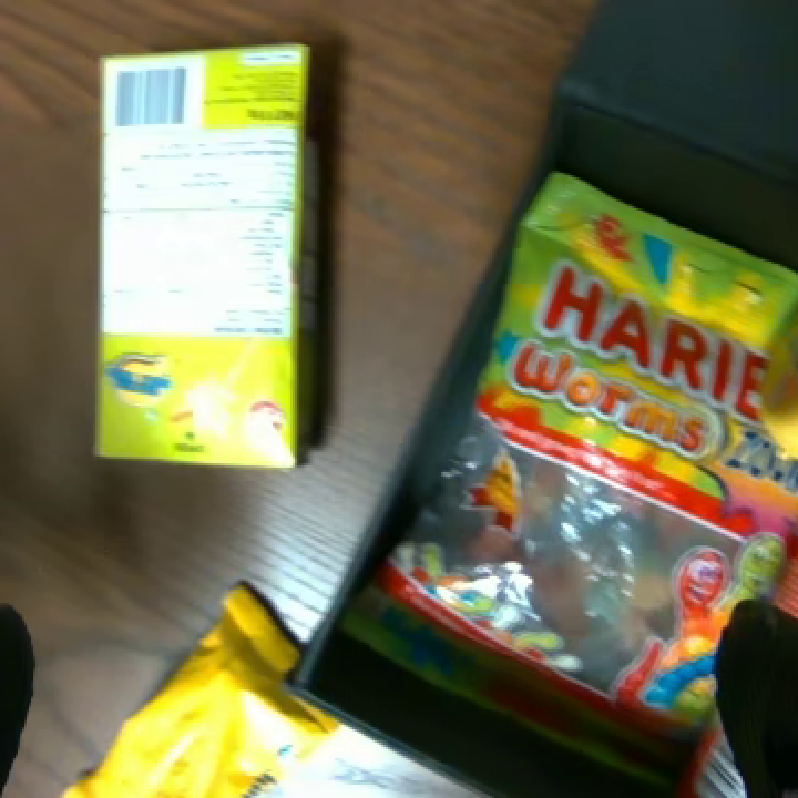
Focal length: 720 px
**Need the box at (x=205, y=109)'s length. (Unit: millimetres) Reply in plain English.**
I'd guess 143 mm.

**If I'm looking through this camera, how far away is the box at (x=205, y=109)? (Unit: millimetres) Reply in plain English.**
247 mm or so.

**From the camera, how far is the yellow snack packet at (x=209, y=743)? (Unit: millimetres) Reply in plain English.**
The depth is 264 mm.

